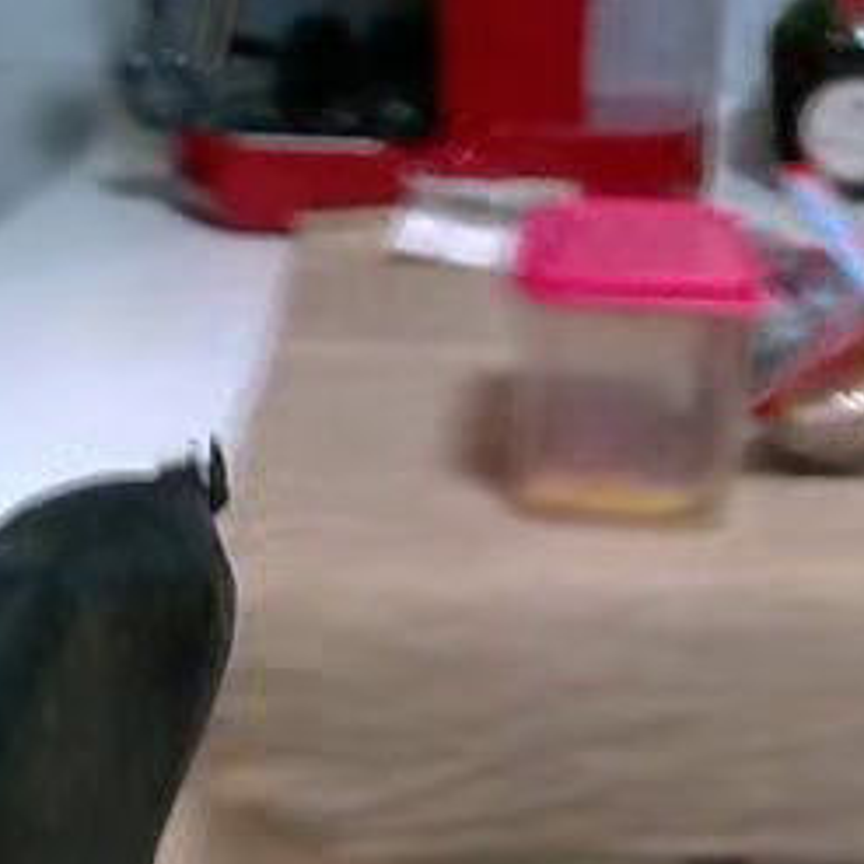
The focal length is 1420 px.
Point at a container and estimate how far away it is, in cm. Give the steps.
Pixel: (641, 292)
Edges: (523, 356), (744, 362)
Apparent span = √((744 - 523)² + (362 - 356)²) = 221 px
Real span ≈ 5.5 cm
Depth = focal length · real span / apparent span = 1420 · 5.5 / 221 = 35.3 cm
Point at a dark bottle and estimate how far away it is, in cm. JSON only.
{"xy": [851, 40], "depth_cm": 75.6}
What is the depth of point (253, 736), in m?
0.337
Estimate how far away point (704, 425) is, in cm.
36.4
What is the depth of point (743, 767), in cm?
35.1
